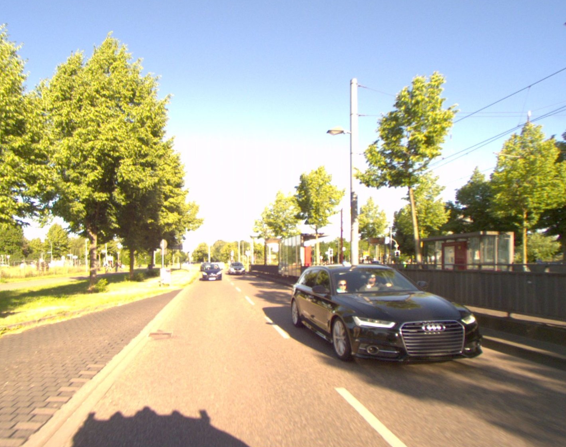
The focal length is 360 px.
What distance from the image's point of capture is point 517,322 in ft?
22.6

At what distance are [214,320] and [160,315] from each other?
2006 mm

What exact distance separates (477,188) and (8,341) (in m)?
46.1

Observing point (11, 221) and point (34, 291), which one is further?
point (34, 291)

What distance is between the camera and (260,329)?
8.81 metres

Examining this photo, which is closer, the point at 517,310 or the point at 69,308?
the point at 517,310

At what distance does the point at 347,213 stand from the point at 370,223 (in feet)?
81.7

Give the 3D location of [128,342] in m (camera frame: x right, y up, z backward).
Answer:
(-3.30, -2.49, -7.03)

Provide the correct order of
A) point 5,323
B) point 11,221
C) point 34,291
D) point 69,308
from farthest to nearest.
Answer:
1. point 34,291
2. point 69,308
3. point 11,221
4. point 5,323

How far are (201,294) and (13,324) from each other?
10472mm

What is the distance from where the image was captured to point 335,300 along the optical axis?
792 centimetres

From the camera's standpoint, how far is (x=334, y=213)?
2120cm

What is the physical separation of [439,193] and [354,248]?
19950 mm

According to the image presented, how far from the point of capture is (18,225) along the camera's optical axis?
10279 mm

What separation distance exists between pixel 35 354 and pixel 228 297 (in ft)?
36.2

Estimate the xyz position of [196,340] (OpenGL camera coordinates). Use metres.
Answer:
(-1.93, -2.54, -7.51)

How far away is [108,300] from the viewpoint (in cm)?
1320

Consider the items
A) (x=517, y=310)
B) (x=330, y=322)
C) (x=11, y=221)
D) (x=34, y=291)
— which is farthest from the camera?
(x=34, y=291)

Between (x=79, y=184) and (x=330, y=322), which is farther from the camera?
(x=79, y=184)

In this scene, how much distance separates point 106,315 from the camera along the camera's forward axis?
10214 millimetres

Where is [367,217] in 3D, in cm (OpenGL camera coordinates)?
(854, 46, -4258)

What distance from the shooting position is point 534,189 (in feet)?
73.7

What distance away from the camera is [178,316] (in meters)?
10.9
